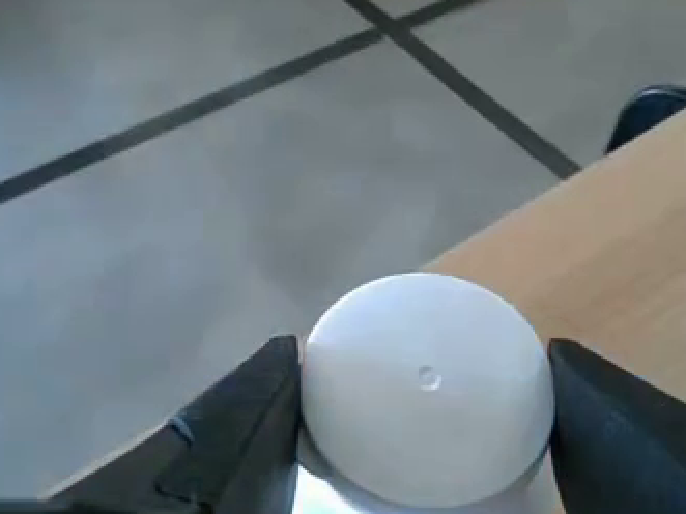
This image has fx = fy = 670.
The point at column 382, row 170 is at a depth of 5 feet.
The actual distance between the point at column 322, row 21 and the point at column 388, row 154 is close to 2 feet.
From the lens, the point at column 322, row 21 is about 7 feet away.
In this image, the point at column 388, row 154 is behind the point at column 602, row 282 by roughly 5 feet.
